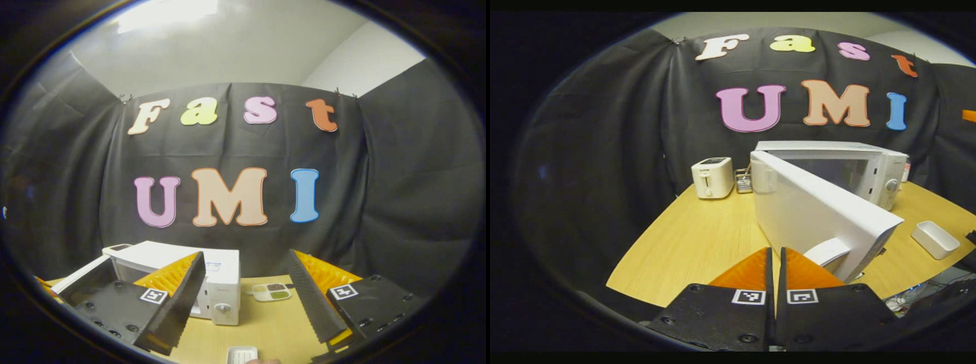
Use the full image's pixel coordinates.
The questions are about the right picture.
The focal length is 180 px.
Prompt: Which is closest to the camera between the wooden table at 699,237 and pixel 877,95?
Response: The wooden table at 699,237, by the look of it.

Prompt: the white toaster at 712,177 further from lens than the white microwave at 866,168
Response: Yes.

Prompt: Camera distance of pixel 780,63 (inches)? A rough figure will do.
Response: Somewhere near 24 in.

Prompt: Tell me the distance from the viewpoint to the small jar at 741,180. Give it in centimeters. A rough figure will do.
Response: I'd say 76 cm.

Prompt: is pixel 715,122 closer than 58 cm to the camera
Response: No.

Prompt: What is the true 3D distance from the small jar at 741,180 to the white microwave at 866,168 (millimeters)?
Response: Looks like 501 mm.

